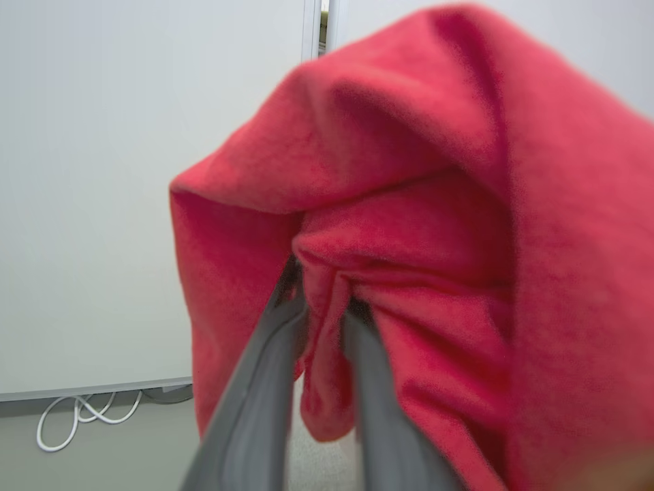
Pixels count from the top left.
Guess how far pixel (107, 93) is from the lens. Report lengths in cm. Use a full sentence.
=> Along the camera's viewing axis, pixel (107, 93) is 54.4 centimeters out.
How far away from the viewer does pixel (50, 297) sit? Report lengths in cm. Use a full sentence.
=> Pixel (50, 297) has a depth from the camera of 62.7 centimeters.
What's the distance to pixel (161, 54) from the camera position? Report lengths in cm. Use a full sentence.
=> From where the picture was taken, pixel (161, 54) is about 54.5 centimeters away.
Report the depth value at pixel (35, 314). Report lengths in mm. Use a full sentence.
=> The camera sees pixel (35, 314) at a depth of 630 millimeters.
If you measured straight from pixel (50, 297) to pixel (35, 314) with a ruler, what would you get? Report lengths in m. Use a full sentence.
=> distance from pixel (50, 297) to pixel (35, 314) is roughly 0.048 meters
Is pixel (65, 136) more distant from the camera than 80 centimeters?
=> no
